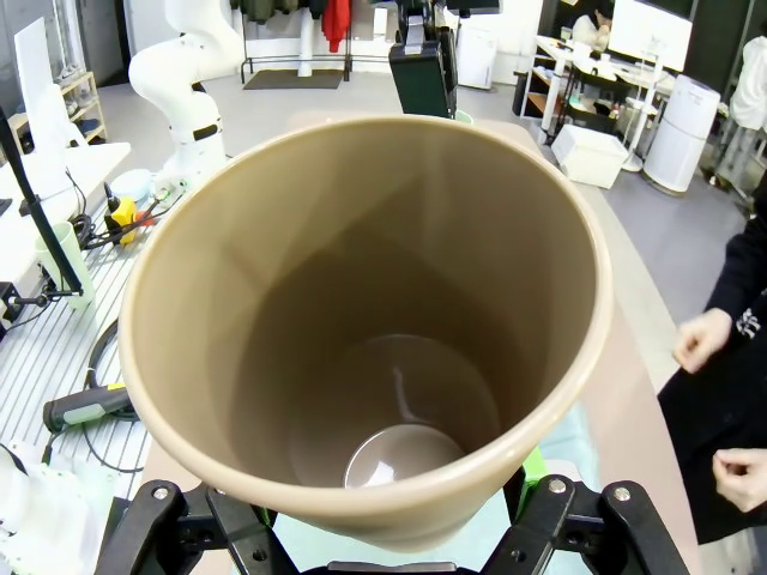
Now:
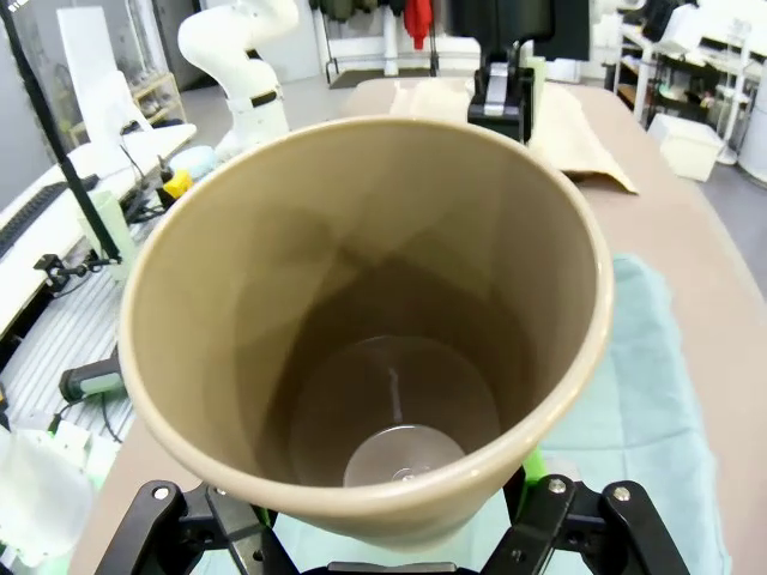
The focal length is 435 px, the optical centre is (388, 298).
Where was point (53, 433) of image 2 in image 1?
[47, 462]
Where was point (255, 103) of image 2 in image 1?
[198, 136]
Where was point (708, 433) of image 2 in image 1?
[593, 435]
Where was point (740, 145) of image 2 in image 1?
[645, 153]
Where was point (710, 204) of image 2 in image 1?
[612, 210]
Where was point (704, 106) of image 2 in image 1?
[612, 117]
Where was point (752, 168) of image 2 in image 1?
[656, 174]
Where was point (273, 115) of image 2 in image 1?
[213, 147]
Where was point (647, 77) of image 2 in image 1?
[558, 88]
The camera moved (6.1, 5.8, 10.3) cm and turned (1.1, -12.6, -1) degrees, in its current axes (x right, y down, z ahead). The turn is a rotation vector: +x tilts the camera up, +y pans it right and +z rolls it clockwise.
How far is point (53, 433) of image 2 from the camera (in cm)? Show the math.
In image 1: (47, 462)
Lens distortion: too large to triangulate
Depth by eye ≈ 42.2 cm
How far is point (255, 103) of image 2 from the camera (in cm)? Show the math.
In image 1: (198, 136)
Lens distortion: too large to triangulate
Depth by eye ≈ 78.4 cm
